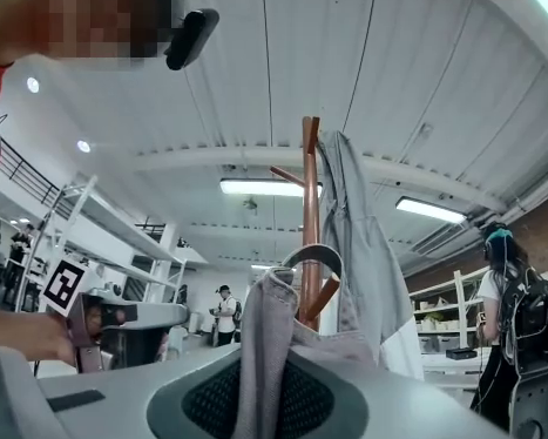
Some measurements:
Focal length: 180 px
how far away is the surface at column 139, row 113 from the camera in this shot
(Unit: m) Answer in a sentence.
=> That's 1.58 m.
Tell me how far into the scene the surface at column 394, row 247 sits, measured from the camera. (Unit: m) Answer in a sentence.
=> It's roughly 3.60 m from the lens.
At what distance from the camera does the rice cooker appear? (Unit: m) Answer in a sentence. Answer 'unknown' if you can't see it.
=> unknown
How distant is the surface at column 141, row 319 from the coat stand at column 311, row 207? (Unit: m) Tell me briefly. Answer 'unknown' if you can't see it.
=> Just about 0.33 m.
